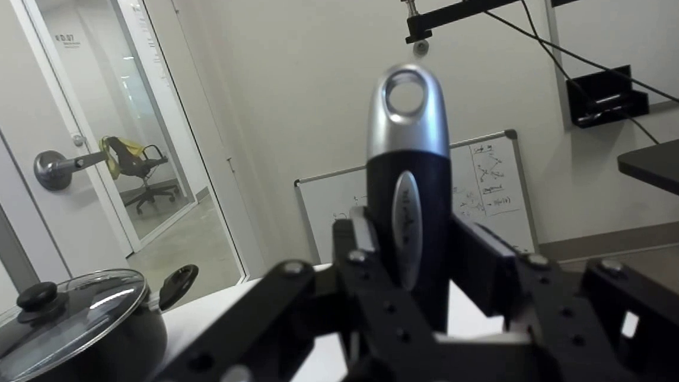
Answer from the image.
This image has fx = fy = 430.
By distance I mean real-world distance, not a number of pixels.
Straight-line distance, pixel x=24, y=199 to pixel x=516, y=5: 6 feet.
The picture puts pixel x=404, y=28 at a depth of 6 feet.
Pixel x=197, y=130 and pixel x=404, y=28 are 3 feet apart.
distance from pixel x=474, y=353 to pixel x=598, y=41 is roughly 6 feet
Given pixel x=474, y=353 and pixel x=598, y=41, the farther one from the lens is pixel x=598, y=41.
